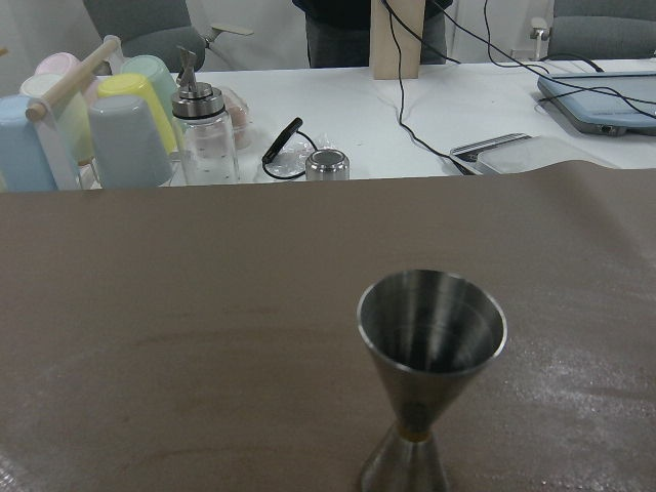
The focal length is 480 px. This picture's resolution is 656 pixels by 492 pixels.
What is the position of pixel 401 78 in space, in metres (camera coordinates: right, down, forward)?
(0.151, -0.355, 0.992)

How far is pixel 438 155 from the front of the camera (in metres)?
0.72

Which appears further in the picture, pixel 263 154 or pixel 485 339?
pixel 263 154

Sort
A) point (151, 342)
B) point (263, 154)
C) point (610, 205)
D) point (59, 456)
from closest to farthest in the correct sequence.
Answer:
point (59, 456) → point (151, 342) → point (610, 205) → point (263, 154)

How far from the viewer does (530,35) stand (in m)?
2.00

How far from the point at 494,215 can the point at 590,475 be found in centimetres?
22.5

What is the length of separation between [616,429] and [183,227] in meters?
0.33

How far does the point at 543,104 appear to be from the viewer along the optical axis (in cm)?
87.6

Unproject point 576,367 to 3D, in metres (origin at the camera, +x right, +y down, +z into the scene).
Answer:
(0.146, 0.070, 0.281)

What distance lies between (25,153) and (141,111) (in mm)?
123

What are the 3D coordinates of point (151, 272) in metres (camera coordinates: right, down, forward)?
(-0.132, 0.017, 0.356)

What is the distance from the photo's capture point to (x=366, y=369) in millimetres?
282

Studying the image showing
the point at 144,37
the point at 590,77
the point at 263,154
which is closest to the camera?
the point at 263,154

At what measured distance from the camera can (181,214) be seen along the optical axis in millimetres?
415

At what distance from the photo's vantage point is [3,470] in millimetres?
236

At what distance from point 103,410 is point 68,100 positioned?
0.39 m

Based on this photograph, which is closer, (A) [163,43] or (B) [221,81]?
(B) [221,81]

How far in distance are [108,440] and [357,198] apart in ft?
0.90

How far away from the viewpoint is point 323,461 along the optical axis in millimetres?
238

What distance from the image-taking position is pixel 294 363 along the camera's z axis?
0.29 metres

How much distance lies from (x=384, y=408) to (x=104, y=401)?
0.516 ft

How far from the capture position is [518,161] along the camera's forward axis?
2.043 feet

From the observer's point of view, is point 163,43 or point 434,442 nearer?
point 434,442
